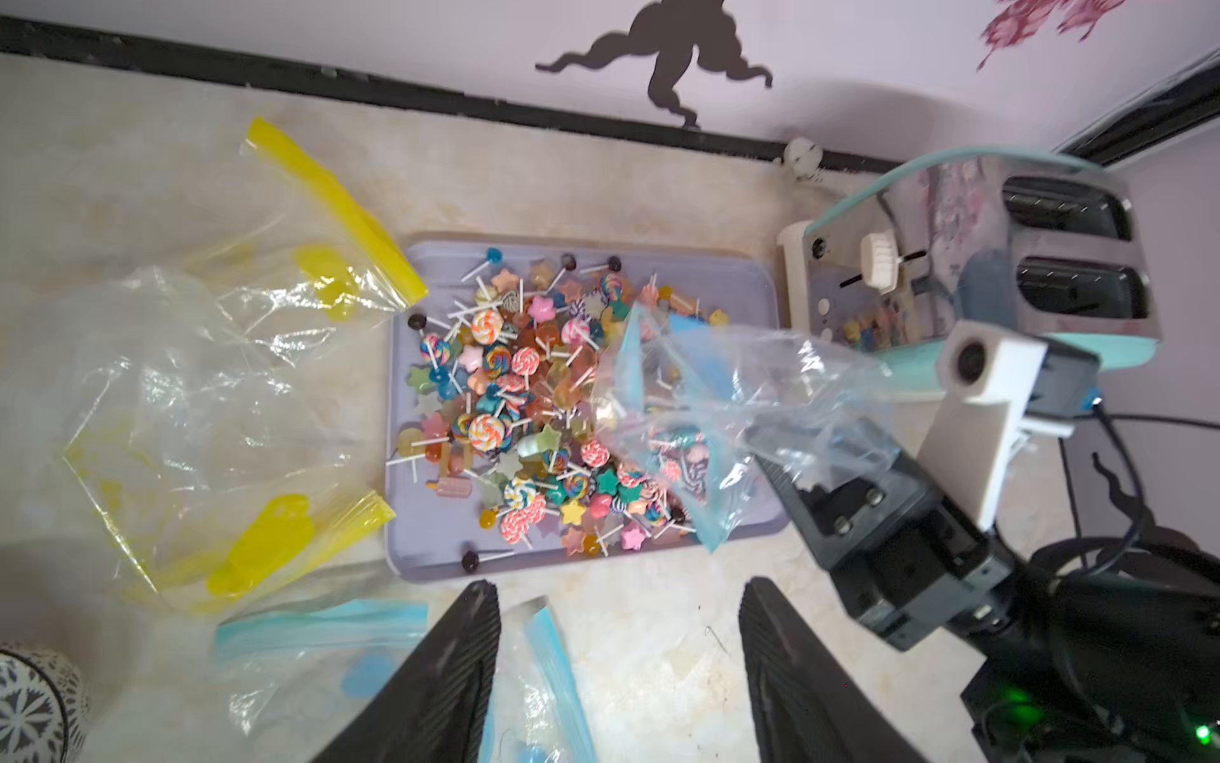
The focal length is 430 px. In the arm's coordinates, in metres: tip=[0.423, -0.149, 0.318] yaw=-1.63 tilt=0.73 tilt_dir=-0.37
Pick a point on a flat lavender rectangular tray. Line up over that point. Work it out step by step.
Flat lavender rectangular tray: at (428, 535)
Going straight down, the gripper lands at: (526, 507)
Offset right in the image ≈ -0.076 m
Offset up in the image ≈ -0.019 m
Image right, in the arm's axes = (cos(yaw), sin(yaw)) = (cos(-1.63), sin(-1.63)) = (-0.059, -0.998)
Image up, in the arm's axes = (-sin(yaw), cos(yaw)) = (0.998, -0.059)
Move = offset right · image right + offset up · image up = -0.076 · (-0.059, -0.998) + (-0.019) · (0.998, -0.059) = (-0.014, 0.077) m
New position = tip + move = (0.423, -0.149) + (-0.014, 0.077) = (0.409, -0.072) m
Length of the move = √((-0.014)² + 0.077²) = 0.078 m
Lined up already (within 0.02 m)? 0.078 ≥ 0.02, so no
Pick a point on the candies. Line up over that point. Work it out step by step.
Candies: at (528, 411)
Going straight down, the gripper lands at: (526, 507)
Offset right in the image ≈ -0.002 m
Offset up in the image ≈ 0.073 m
Image right, in the arm's axes = (cos(yaw), sin(yaw)) = (cos(-1.63), sin(-1.63)) = (-0.059, -0.998)
Image up, in the arm's axes = (-sin(yaw), cos(yaw)) = (0.998, -0.059)
Move = offset right · image right + offset up · image up = -0.002 · (-0.059, -0.998) + 0.073 · (0.998, -0.059) = (0.073, -0.002) m
New position = tip + move = (0.423, -0.149) + (0.073, -0.002) = (0.496, -0.151) m
Length of the move = √(0.073² + (-0.002)²) = 0.073 m
Lined up already (within 0.02 m)? 0.073 ≥ 0.02, so no
